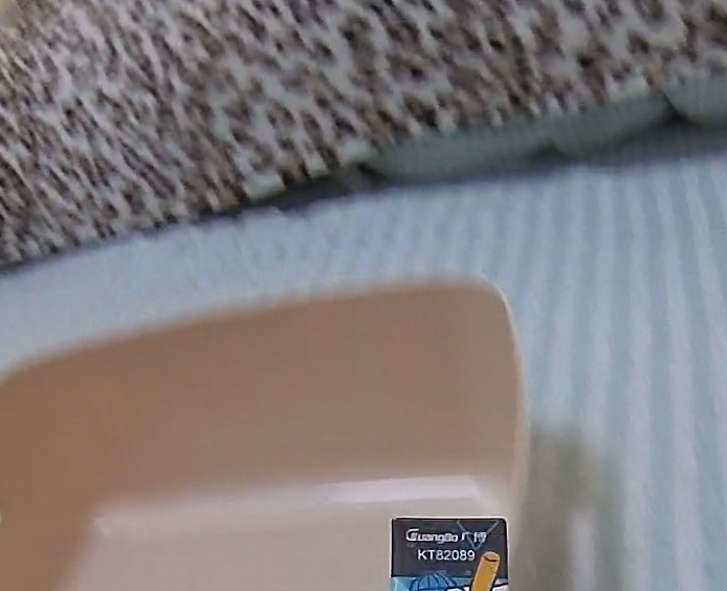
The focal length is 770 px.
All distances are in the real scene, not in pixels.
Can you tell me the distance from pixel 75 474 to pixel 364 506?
17.5cm

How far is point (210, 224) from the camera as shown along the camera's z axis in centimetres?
81.3

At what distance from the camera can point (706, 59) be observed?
61.3cm

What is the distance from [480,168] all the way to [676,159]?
18.6 cm

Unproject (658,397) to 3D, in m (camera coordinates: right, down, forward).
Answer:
(0.160, 0.052, 0.404)

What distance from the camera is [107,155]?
813 mm

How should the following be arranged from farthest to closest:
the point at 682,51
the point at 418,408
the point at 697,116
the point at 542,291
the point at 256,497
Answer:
the point at 697,116, the point at 682,51, the point at 542,291, the point at 256,497, the point at 418,408

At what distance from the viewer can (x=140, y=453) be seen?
16.90 inches

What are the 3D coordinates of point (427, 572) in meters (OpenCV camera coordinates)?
(0.011, 0.046, 0.126)

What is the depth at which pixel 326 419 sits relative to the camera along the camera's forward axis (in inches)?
15.75

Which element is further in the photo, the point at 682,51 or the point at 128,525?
the point at 682,51

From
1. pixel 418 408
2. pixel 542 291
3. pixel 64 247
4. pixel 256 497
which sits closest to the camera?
pixel 418 408

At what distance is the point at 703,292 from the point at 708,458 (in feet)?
0.52

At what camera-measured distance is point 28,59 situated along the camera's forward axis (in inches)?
33.86

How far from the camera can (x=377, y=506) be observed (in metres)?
0.40

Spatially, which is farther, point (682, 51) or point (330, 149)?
point (330, 149)

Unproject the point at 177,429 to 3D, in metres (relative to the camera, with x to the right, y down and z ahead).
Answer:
(-0.102, 0.070, 0.418)

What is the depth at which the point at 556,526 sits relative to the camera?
34.7cm

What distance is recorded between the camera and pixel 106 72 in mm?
803

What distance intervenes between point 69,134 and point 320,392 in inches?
22.78

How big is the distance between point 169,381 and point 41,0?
0.76 metres

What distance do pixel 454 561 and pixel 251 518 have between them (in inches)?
12.14

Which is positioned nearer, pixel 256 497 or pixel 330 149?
pixel 256 497
